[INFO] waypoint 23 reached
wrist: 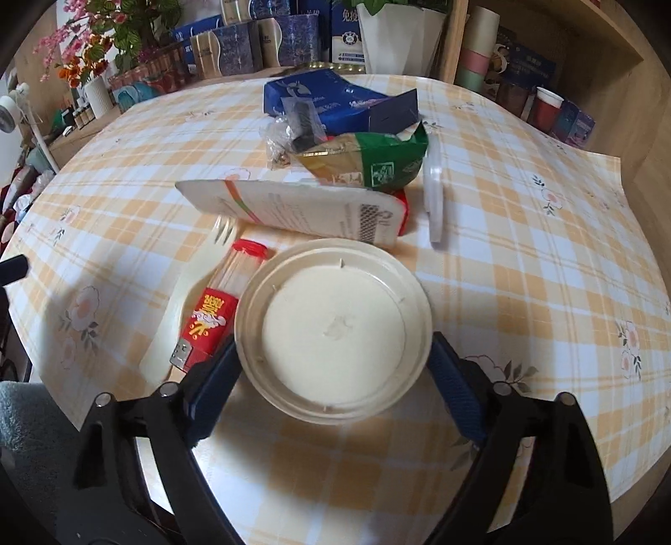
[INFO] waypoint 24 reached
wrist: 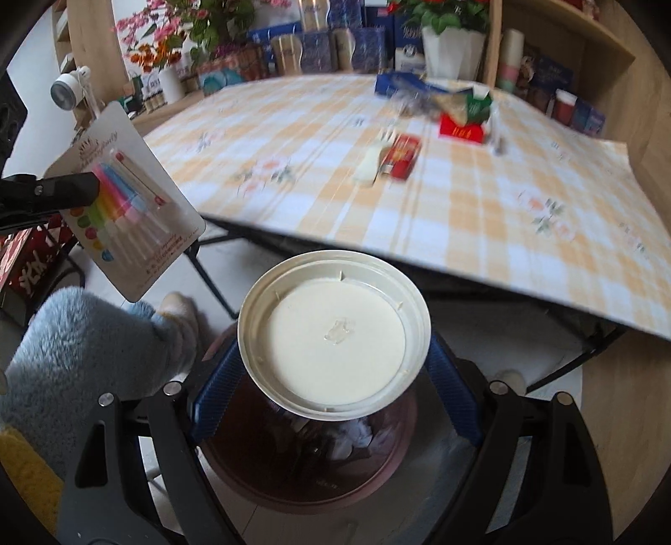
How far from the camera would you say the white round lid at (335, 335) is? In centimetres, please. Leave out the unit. 12.5
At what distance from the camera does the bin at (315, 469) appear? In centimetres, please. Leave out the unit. 37.2
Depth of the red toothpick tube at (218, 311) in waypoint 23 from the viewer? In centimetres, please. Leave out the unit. 12.0
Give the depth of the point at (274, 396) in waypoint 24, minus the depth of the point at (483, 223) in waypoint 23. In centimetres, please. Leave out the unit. -7.2
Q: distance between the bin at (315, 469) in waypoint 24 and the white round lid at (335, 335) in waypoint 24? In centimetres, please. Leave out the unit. 42.3
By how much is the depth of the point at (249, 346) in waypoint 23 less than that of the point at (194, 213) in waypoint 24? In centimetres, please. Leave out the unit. 3.3
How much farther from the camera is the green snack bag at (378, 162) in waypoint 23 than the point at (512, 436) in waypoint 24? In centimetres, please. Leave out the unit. 7.2
